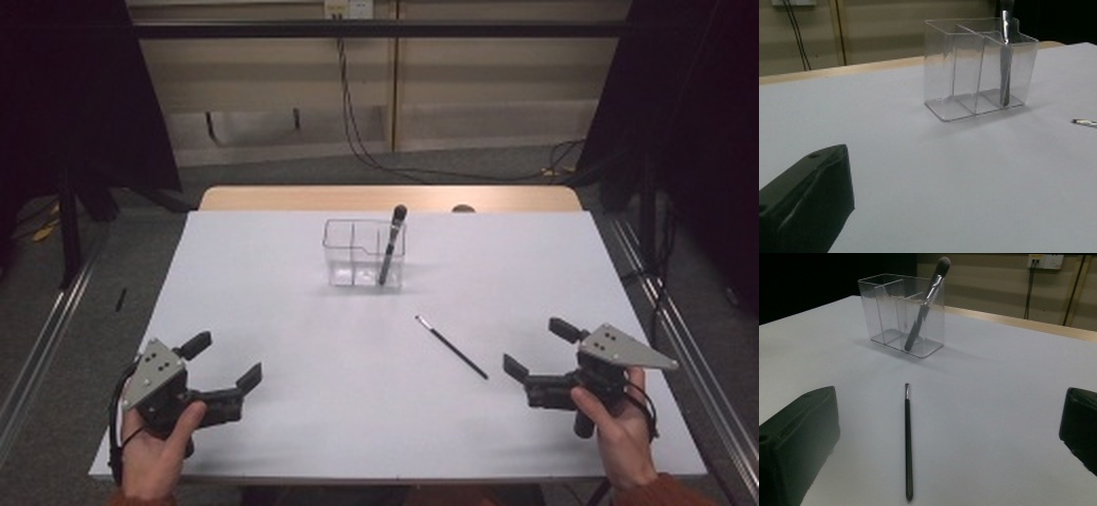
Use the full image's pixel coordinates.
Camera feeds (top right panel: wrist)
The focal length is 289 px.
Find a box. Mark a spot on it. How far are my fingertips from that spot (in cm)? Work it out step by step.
Where the fingertips would meet: pixel (981, 155), depth ≈ 11.4 cm
Box: pixel (977, 77), depth ≈ 32.0 cm
Forward = object depth - fingertip depth = 32.0 - 11.4 = 20.6 cm
Right of the fingertips ≈ 1.3 cm
Down from the fingertips ≈ -7.3 cm
Total distance = √(forward² + right² + down²) = √(20.6² + 1.3² + (-7.3)²) = 21.9 cm
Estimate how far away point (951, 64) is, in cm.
29.6
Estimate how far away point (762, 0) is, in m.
1.149
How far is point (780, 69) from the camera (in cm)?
130.2
